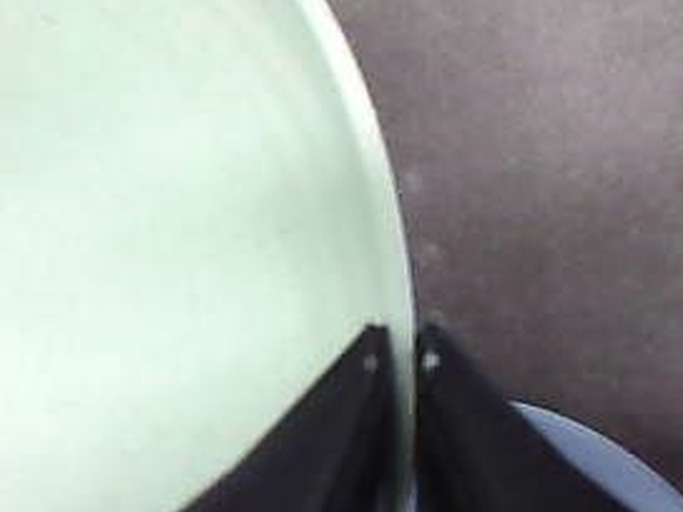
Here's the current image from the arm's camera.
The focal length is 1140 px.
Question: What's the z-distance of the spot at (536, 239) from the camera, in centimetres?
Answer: 35.5 centimetres

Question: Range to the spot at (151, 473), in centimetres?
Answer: 17.2 centimetres

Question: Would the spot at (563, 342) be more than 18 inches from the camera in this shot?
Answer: no

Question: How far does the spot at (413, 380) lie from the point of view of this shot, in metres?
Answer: 0.118 metres

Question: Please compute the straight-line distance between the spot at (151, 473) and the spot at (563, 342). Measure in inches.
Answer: 7.8 inches

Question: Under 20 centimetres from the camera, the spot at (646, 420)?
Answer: no

